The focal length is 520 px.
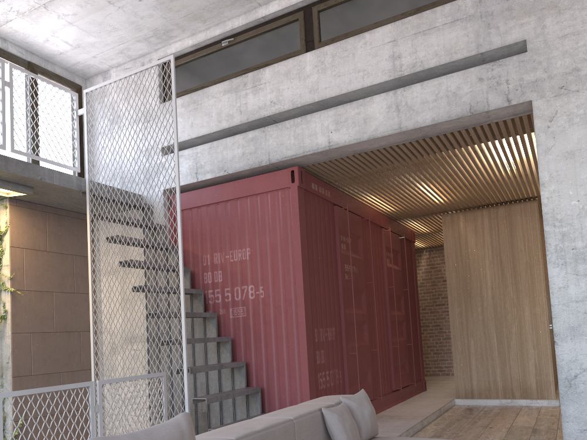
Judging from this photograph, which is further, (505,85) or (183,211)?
(183,211)

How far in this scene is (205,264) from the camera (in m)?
6.39

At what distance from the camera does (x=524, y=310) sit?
26.3ft

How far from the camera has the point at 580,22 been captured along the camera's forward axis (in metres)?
4.73

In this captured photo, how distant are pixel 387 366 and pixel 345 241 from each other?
231 cm

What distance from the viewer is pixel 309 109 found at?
239 inches

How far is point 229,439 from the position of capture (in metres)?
2.45

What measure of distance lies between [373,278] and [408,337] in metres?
2.34

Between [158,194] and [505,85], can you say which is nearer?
[505,85]

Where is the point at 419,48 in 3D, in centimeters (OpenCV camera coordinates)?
(124, -166, 539)

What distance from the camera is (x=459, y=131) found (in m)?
5.95

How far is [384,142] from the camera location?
18.4ft

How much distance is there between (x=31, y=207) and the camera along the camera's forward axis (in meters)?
6.35

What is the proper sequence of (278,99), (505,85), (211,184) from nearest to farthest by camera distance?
(505,85) → (278,99) → (211,184)

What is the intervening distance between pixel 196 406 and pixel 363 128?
3.71m

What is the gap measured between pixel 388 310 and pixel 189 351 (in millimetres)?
3451

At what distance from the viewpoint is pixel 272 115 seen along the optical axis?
614cm

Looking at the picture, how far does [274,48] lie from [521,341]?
563cm

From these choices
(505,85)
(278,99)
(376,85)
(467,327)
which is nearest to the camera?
(505,85)

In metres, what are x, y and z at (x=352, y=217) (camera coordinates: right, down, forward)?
(0.82, -0.03, 7.29)

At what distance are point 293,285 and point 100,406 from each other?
7.90ft

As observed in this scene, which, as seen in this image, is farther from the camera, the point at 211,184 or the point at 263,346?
the point at 211,184

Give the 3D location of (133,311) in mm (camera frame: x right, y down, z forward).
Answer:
(-2105, 1201, 6687)
